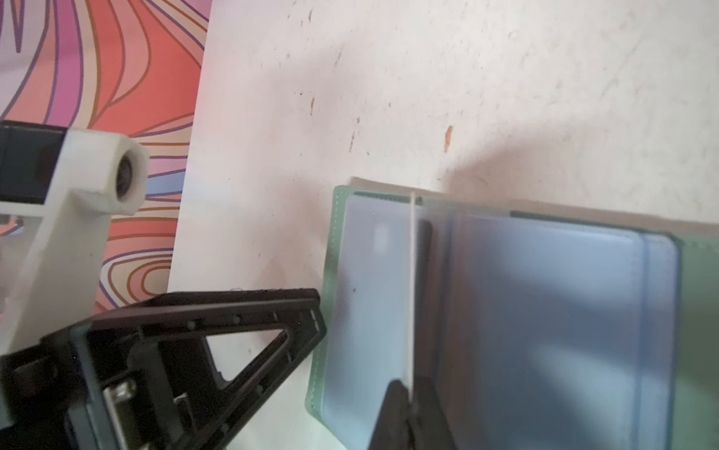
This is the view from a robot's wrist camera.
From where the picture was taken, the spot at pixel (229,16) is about 42cm away.
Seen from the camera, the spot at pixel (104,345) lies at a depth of 15cm.
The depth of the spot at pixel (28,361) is 15cm.
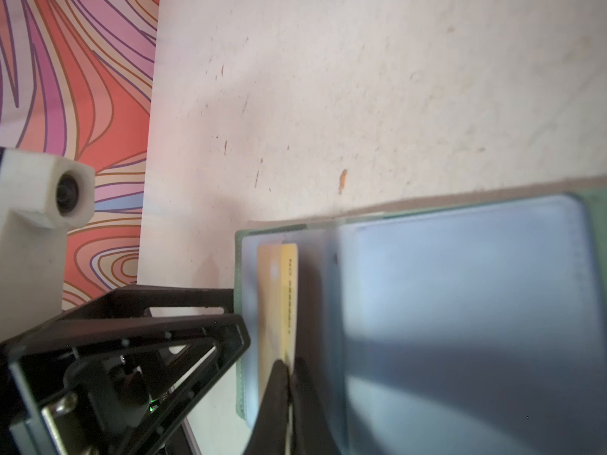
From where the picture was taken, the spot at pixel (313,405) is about 7cm away.
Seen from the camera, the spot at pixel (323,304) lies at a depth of 10cm.
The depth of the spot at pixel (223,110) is 20cm.
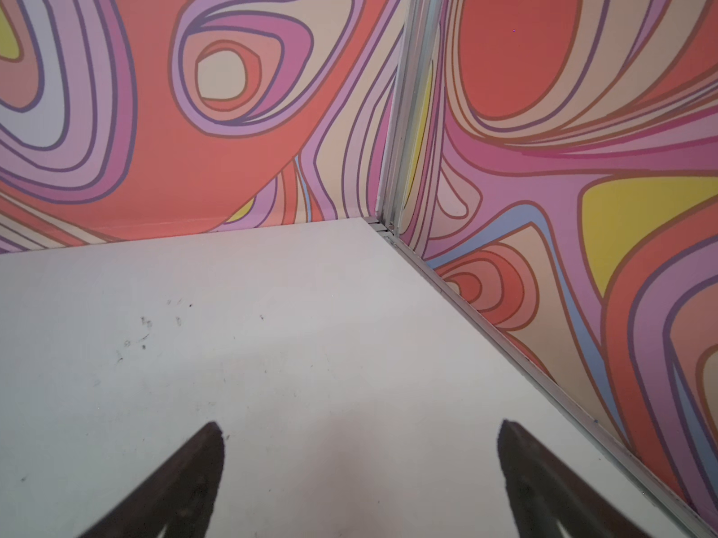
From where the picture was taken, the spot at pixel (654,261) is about 24cm away.
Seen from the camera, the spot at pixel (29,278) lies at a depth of 30cm.
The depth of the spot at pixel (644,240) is 24cm.
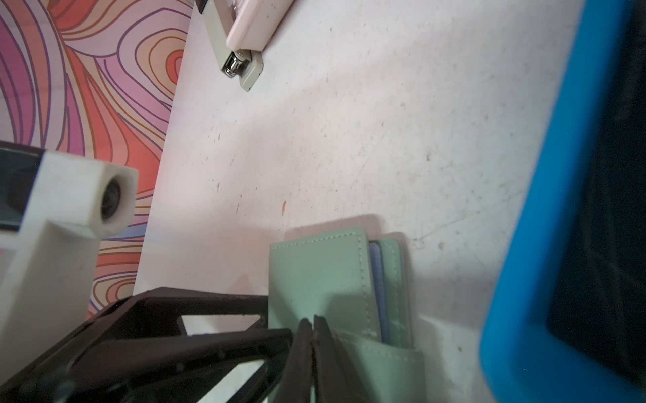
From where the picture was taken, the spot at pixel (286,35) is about 20cm away.
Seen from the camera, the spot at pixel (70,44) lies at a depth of 44cm.
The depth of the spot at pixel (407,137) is 11cm.
